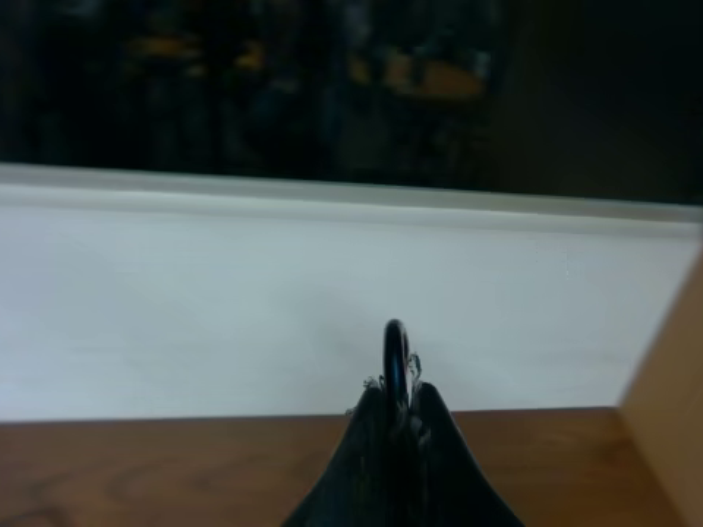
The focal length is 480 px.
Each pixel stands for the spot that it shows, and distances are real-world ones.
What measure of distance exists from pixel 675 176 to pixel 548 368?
41.4 centimetres

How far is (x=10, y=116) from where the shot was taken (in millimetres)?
816

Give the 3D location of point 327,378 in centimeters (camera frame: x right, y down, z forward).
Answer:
(-3.4, 17.0, 70.9)

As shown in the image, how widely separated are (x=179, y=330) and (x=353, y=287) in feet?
0.77

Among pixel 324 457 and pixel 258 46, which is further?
pixel 258 46

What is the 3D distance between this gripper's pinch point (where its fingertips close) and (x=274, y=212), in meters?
0.48

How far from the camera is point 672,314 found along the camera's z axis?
2.218ft

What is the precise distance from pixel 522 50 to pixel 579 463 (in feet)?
2.17

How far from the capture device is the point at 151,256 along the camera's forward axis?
577mm

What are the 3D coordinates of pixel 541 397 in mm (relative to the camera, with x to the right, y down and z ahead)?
(320, 226, 776)

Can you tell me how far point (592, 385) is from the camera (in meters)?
0.77

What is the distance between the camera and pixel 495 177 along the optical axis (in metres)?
0.85

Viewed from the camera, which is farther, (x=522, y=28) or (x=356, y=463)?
(x=522, y=28)

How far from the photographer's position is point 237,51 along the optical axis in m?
0.79

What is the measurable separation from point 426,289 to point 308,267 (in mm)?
160

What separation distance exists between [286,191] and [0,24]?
55.2cm

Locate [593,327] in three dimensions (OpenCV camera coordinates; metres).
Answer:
(0.369, 0.097, 0.693)

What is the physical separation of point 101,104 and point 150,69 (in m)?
0.10

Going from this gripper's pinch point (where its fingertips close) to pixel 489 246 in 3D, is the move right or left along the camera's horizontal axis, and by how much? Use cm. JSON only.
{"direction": "right", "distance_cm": 17.1}

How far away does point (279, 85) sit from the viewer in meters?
0.82

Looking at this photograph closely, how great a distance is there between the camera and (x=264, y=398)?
724 millimetres

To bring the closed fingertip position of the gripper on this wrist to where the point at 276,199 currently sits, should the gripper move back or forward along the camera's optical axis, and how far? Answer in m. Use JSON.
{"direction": "forward", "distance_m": 0.459}

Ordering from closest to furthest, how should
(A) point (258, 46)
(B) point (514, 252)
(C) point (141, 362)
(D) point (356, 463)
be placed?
(D) point (356, 463)
(B) point (514, 252)
(C) point (141, 362)
(A) point (258, 46)

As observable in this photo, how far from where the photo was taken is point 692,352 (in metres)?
0.64

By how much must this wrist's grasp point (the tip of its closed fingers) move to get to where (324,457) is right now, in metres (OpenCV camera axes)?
(-0.047, 0.255, 0.619)

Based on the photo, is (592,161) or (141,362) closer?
(141,362)

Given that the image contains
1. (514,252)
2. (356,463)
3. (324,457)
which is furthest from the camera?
(324,457)
